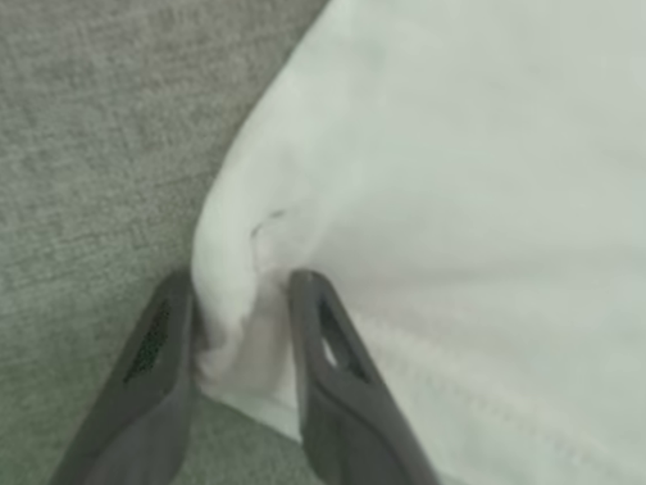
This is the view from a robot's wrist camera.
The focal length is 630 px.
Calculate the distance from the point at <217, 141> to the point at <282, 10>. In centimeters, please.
Approximately 1.9 cm.

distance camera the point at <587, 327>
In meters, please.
Maybe 0.106 m.

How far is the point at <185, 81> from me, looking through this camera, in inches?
Around 3.3 in.

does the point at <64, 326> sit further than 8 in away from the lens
no

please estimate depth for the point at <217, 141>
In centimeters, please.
The point at <217, 141> sits about 8.5 cm away.

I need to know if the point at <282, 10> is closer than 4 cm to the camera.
no

